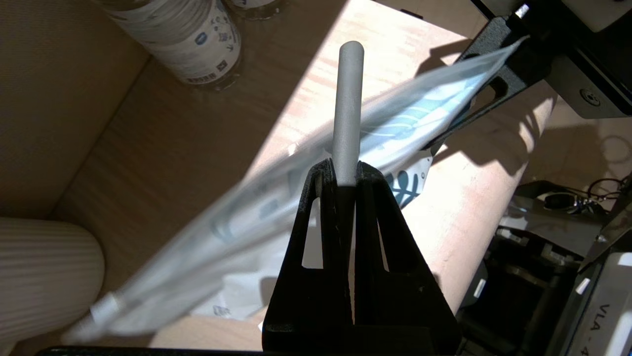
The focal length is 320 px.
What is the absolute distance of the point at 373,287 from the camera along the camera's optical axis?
0.079 metres

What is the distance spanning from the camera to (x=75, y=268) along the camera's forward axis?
0.255 meters

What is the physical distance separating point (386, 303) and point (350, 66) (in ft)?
0.302

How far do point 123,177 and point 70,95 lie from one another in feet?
0.261

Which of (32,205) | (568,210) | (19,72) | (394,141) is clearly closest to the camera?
(394,141)

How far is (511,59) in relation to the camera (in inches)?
6.71

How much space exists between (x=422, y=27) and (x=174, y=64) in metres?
0.214

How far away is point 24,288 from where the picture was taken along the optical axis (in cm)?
21.5

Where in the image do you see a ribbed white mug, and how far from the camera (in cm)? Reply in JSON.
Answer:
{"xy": [44, 277], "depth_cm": 22.9}

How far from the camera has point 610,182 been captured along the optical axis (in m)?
0.890

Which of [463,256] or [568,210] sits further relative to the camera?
[568,210]

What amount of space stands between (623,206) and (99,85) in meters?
0.593

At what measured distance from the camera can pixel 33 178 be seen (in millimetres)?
271

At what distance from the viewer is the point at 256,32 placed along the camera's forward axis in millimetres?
309

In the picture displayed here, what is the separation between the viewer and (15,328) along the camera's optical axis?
0.219m

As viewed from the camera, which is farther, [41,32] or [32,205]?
[32,205]

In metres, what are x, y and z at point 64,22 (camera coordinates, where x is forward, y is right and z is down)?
(0.236, -0.184, -0.118)

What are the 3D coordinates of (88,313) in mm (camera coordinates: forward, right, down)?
(280, -197, 114)
